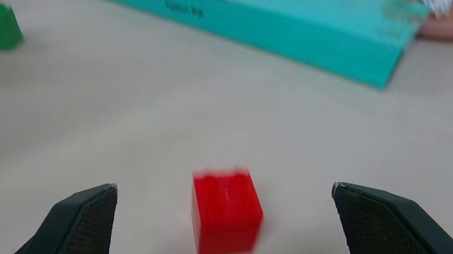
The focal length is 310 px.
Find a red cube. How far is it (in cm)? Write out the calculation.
Pixel: (226, 208)
Edges: (222, 173), (231, 253)
Span in the image = sqrt((231 - 222)^2 + (253 - 173)^2) = 81 px
Actual span: about 4.1 cm
Distance = focal length * actual span / span in the image = 310 * 4.1 / 81 = 15.7 cm
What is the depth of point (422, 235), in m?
0.07
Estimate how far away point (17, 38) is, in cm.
33.4
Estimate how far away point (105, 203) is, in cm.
9.0
